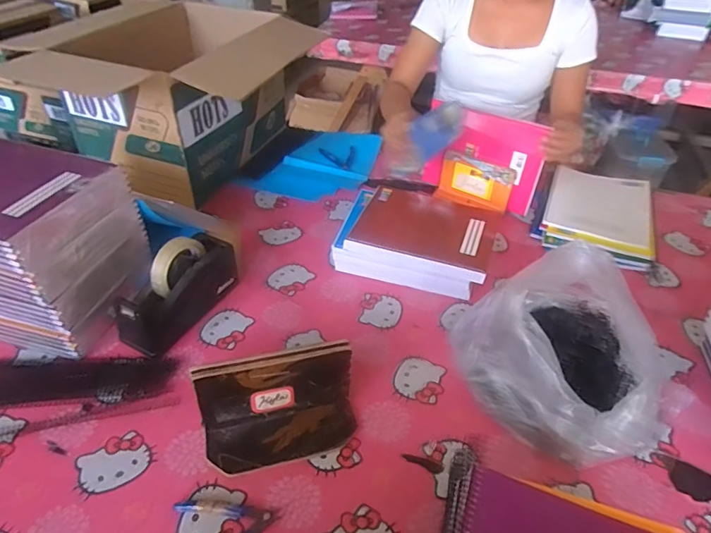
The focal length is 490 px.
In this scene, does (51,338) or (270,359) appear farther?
(51,338)

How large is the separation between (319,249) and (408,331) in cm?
27.0

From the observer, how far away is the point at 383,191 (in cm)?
101.5

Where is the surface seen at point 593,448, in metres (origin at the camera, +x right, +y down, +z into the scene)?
(0.274, 0.210, 0.561)

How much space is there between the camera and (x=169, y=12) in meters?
1.27

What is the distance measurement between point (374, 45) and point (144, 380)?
1957 mm

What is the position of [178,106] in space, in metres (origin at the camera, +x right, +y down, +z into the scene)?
(-0.337, -0.305, 0.930)

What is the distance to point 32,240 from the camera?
62.5 cm

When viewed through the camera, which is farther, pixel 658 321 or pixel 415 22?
pixel 415 22

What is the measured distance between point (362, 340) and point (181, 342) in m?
0.29

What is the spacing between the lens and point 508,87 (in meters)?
1.23

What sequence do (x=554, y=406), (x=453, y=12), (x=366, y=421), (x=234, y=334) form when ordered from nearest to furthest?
(x=554, y=406) → (x=366, y=421) → (x=234, y=334) → (x=453, y=12)

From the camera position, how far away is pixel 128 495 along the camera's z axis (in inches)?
23.59

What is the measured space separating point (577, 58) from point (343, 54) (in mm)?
1383

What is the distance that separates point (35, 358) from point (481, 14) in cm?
114.7

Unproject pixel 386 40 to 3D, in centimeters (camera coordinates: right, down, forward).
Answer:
(14.2, -102.2, 220.4)

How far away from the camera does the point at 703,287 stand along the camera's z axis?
0.93 m

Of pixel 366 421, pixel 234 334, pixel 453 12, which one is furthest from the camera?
pixel 453 12

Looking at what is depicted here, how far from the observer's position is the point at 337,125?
2.57 metres

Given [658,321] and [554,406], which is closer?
[554,406]

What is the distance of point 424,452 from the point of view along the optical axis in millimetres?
655

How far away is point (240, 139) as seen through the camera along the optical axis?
1.17 meters

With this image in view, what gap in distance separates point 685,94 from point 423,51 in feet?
4.58
